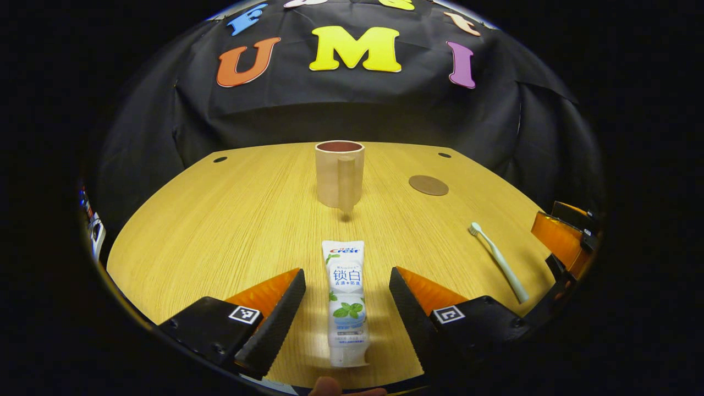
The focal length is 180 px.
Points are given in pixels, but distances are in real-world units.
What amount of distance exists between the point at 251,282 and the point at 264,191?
19.8 cm

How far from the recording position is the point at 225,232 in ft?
0.64

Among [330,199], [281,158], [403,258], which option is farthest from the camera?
[281,158]

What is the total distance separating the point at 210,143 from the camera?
53.1 cm

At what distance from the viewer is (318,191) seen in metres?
0.26

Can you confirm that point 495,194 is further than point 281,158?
No

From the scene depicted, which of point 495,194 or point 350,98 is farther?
point 350,98

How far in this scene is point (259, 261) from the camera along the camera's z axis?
16.7 centimetres

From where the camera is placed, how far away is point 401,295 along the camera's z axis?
0.366ft

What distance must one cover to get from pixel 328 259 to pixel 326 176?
0.12 meters

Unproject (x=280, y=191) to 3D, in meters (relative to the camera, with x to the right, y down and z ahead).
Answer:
(-0.124, -0.023, 0.293)

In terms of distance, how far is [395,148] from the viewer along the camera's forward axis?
540mm

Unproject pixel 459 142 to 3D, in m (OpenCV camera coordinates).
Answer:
(0.476, -0.299, 0.619)

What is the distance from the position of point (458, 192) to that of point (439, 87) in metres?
0.52

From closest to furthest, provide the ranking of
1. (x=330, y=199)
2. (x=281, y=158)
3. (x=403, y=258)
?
(x=403, y=258) → (x=330, y=199) → (x=281, y=158)

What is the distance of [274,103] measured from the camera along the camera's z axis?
0.49 m

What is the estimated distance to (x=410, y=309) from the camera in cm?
9.1

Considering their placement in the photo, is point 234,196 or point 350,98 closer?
point 234,196

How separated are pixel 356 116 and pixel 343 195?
0.47 meters

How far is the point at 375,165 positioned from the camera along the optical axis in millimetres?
401

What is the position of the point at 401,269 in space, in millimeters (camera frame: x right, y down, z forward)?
(43, 64, 136)

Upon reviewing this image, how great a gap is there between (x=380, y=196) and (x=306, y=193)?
0.412 ft

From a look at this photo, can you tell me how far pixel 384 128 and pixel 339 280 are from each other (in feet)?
1.96
